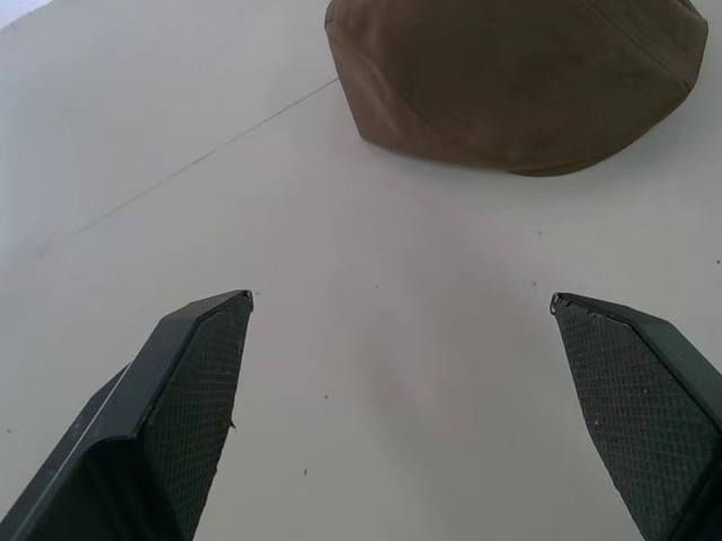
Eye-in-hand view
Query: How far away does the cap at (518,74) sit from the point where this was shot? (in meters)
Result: It's about 0.235 m away.
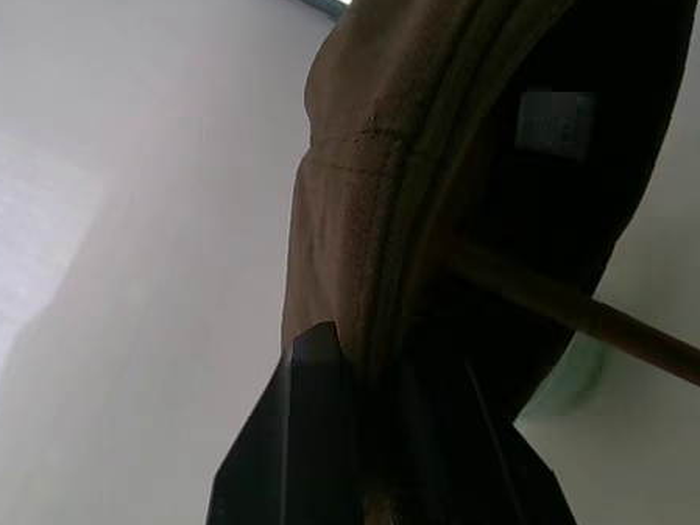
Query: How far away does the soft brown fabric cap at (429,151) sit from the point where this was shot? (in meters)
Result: It's about 0.079 m away.
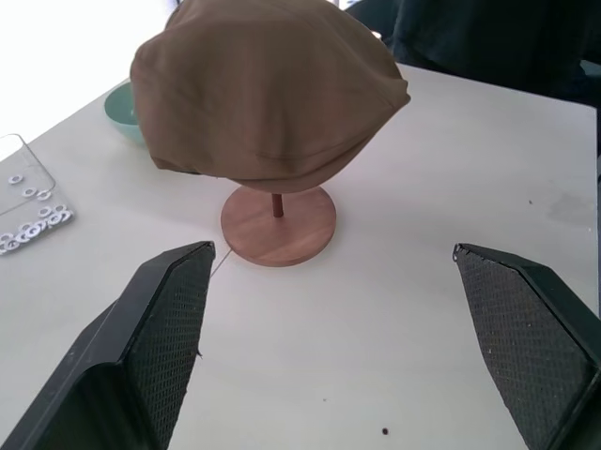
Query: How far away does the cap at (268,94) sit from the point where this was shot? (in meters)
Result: It's about 0.245 m away.
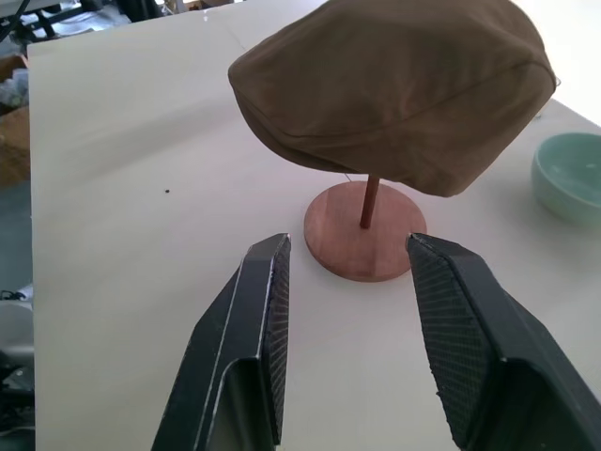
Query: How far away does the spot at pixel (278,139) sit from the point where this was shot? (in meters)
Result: It's about 0.253 m away.
